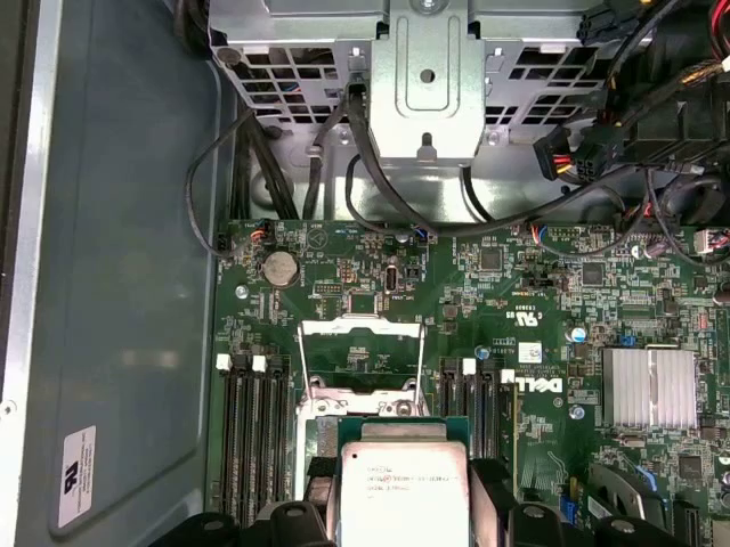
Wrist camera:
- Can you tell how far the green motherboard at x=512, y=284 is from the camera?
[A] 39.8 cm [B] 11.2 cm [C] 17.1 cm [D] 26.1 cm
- D
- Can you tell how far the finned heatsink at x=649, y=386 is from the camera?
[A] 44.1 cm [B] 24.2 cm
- B
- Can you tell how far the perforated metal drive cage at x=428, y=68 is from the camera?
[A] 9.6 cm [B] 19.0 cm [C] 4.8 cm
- B
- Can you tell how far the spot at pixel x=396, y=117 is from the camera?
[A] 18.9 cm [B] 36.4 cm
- A
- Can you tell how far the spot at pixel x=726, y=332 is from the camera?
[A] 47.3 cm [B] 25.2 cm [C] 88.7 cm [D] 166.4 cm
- B
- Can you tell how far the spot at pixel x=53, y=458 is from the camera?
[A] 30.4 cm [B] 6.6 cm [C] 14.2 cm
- C
